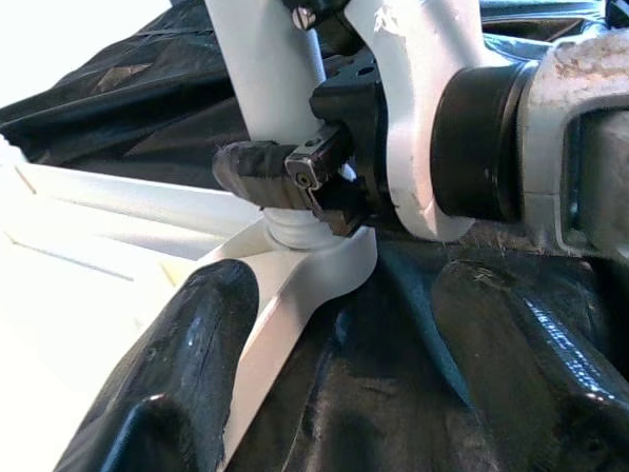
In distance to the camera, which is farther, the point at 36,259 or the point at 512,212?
the point at 36,259

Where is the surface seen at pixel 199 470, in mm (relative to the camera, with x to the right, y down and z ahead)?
(-18, 37, 66)

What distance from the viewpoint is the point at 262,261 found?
0.192 metres

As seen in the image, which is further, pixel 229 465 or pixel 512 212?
pixel 229 465

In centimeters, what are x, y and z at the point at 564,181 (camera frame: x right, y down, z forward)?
(5.5, -1.2, 9.5)

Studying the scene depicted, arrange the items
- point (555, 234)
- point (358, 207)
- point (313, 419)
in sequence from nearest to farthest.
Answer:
point (555, 234) < point (358, 207) < point (313, 419)

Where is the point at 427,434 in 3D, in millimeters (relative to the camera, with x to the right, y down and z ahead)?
(42, 74, 160)

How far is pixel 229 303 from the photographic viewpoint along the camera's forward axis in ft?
0.268

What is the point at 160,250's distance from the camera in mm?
244

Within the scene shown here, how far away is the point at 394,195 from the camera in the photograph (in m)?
0.118

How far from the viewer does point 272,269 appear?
0.186 meters

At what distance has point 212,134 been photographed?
34.5 cm

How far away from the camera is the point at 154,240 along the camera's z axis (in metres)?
0.250

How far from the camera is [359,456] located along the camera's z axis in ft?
0.526

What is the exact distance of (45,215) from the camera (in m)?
0.295

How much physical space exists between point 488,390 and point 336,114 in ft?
0.287

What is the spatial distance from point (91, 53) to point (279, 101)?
0.635m

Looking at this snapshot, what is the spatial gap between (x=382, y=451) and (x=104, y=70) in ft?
1.822

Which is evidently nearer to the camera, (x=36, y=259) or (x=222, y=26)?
(x=222, y=26)

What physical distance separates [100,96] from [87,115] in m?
0.022

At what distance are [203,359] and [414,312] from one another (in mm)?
145

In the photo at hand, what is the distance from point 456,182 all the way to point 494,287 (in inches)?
1.55

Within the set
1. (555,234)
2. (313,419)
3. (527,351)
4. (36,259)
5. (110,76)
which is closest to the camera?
(527,351)
